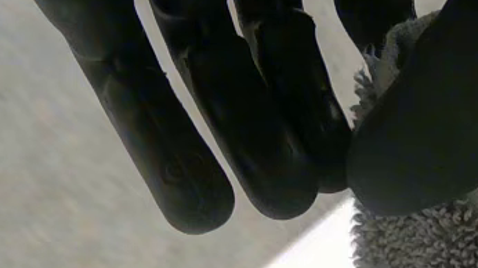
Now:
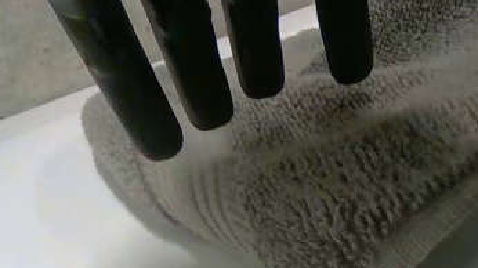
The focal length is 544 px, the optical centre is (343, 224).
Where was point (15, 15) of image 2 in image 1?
[203, 237]
